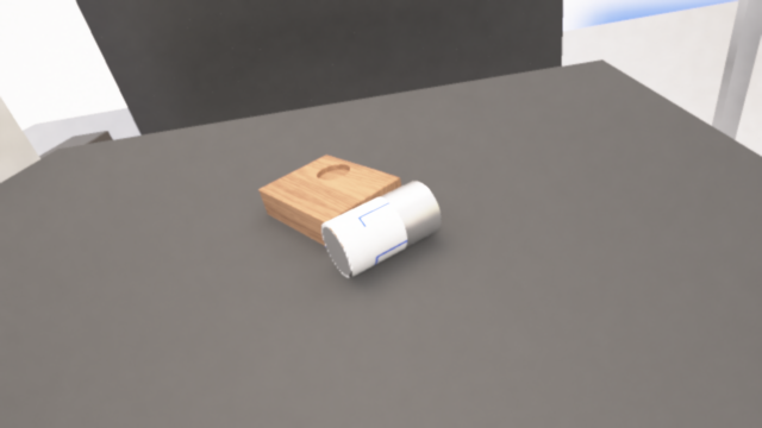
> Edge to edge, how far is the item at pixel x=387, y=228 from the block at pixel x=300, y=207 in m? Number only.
0.008
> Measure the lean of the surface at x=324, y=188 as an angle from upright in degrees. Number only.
90
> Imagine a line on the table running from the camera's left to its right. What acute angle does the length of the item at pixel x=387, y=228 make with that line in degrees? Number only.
33
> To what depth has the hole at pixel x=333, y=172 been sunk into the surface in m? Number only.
0.004
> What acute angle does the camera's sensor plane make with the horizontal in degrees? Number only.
59
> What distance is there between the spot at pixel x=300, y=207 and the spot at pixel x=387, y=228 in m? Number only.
0.072
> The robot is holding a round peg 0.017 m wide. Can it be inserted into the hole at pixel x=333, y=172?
Yes.
